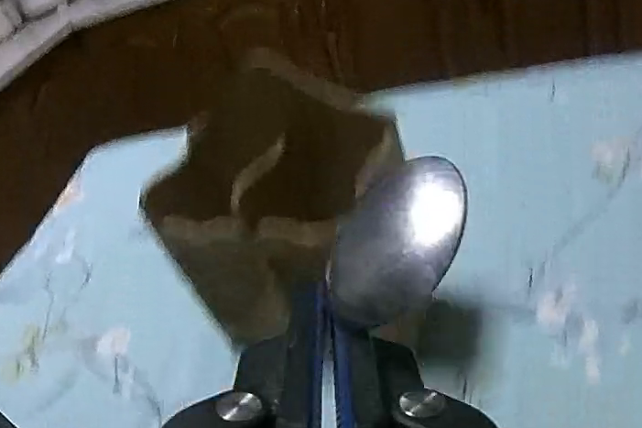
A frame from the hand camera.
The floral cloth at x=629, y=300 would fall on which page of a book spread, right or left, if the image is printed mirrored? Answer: Left
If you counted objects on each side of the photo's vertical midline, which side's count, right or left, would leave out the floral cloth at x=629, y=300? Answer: Left
